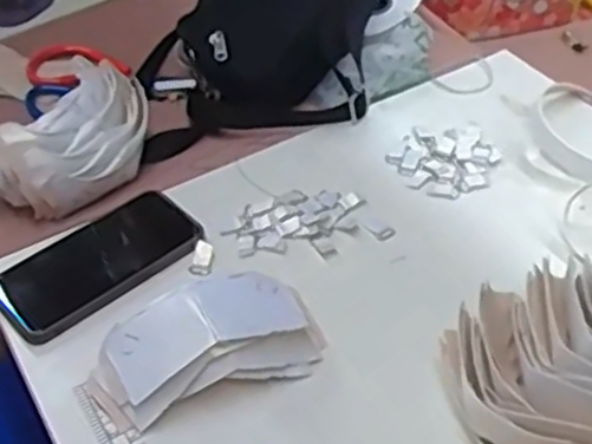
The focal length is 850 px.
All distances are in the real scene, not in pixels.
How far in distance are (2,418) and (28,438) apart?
50 millimetres

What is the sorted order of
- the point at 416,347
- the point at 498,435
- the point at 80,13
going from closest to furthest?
the point at 498,435 → the point at 416,347 → the point at 80,13

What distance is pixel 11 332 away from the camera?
0.593 m

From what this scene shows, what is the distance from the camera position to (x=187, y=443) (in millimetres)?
536

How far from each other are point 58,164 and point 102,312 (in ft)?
0.501

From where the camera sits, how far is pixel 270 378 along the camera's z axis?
55.4cm

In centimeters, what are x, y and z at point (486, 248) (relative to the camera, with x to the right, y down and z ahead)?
(14.6, 2.0, 65.1)

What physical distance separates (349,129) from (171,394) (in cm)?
31.9

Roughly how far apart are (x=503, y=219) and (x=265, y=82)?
0.917 ft

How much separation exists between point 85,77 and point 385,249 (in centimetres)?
32.9

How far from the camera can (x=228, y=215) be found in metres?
0.670

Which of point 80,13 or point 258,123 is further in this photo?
point 80,13

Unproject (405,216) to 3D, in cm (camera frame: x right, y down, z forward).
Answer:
(8.8, -0.4, 67.6)

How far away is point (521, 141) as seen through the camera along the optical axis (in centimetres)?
73.4

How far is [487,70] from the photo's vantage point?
32.14 inches

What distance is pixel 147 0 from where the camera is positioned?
931 millimetres

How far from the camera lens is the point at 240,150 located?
75.9cm

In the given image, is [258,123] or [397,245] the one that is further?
[258,123]

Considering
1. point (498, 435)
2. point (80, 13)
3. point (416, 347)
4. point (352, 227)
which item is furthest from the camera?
point (80, 13)

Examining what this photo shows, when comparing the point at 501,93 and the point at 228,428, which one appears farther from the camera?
the point at 501,93

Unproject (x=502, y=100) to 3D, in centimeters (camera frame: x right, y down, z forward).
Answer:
(18.9, -11.1, 77.5)

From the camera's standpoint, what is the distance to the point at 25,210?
0.737m

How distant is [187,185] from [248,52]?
171 millimetres
